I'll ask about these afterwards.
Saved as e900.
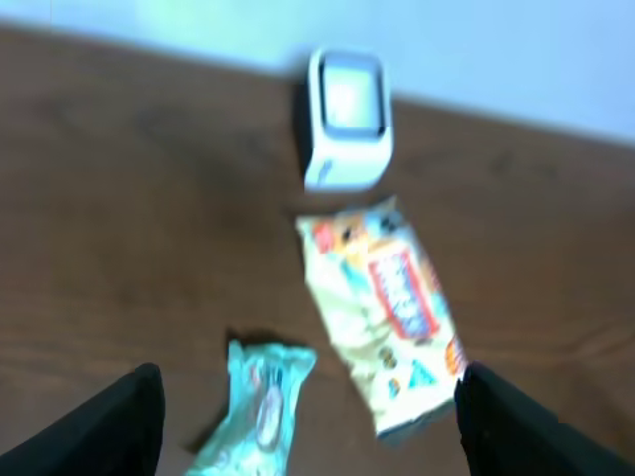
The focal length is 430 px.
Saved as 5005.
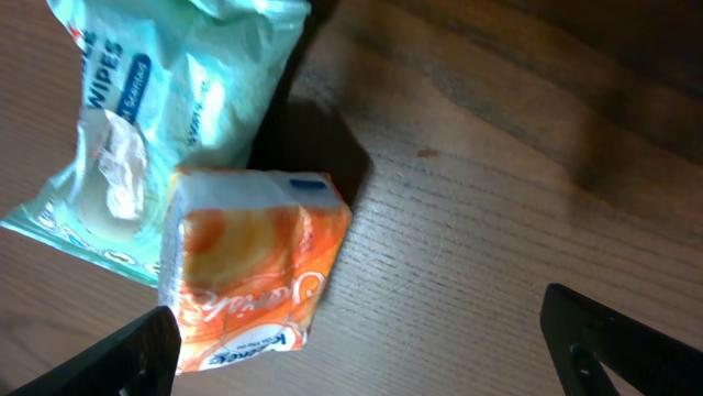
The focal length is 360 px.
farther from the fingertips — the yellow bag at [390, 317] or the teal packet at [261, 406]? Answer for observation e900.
yellow bag
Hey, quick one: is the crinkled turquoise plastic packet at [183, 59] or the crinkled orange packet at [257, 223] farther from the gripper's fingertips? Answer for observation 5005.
crinkled turquoise plastic packet
